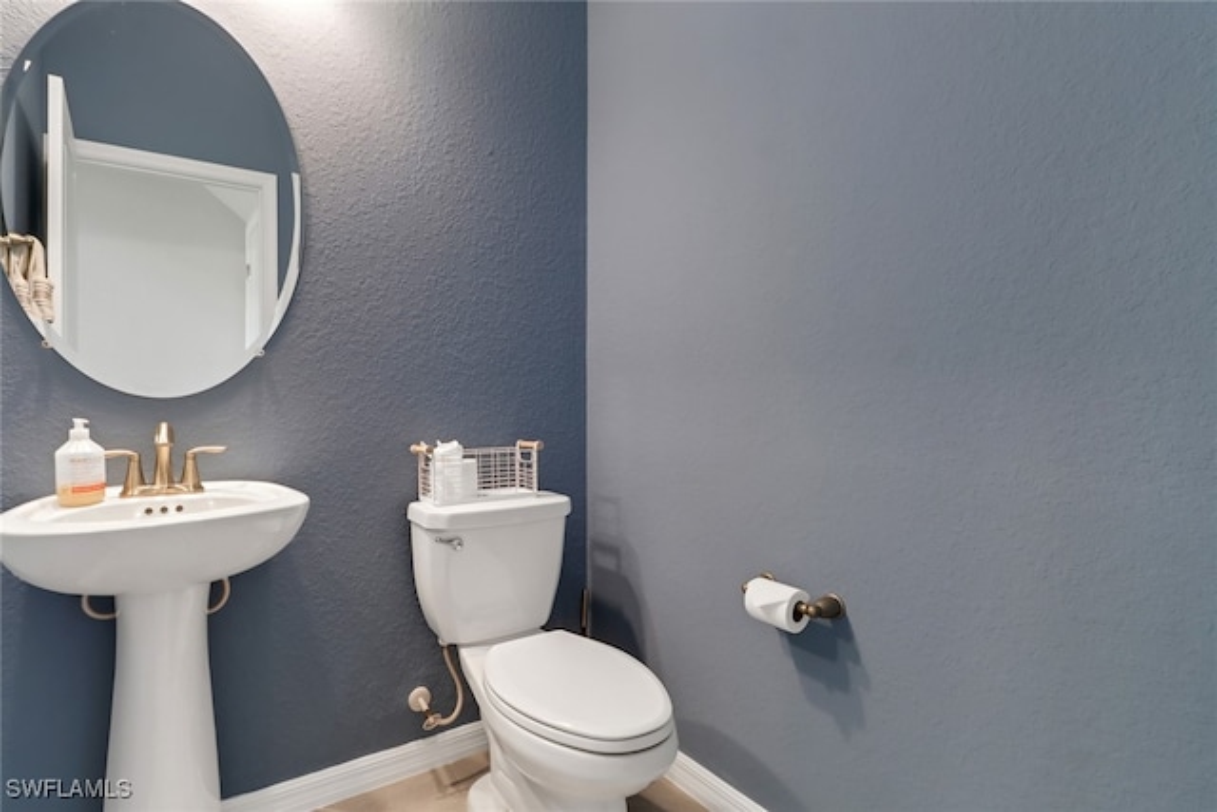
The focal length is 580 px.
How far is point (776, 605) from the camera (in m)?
1.183
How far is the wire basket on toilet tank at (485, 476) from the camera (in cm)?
160.6
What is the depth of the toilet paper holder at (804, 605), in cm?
117.1
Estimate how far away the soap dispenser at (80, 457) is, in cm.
111.6
